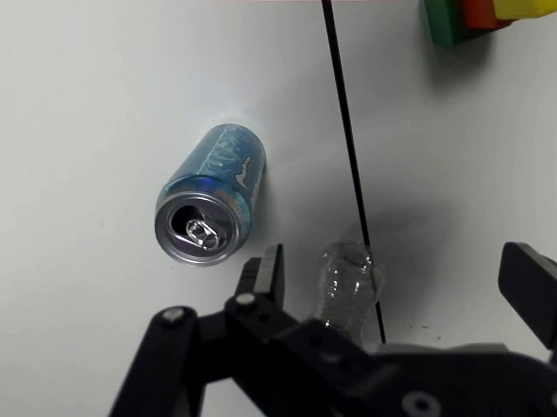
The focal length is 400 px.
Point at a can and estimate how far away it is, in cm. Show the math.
Position in the image: (208, 197)
Edges: (166, 184), (254, 203)
Apparent size = √((254 − 166)² + (203 − 184)²) = 90 px
Physical size ≈ 5.9 cm
Depth = focal length × physical size / apparent size = 400 × 5.9 / 90 = 26.2 cm
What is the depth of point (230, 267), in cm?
46.3
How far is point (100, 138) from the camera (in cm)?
39.5
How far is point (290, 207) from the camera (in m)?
0.434
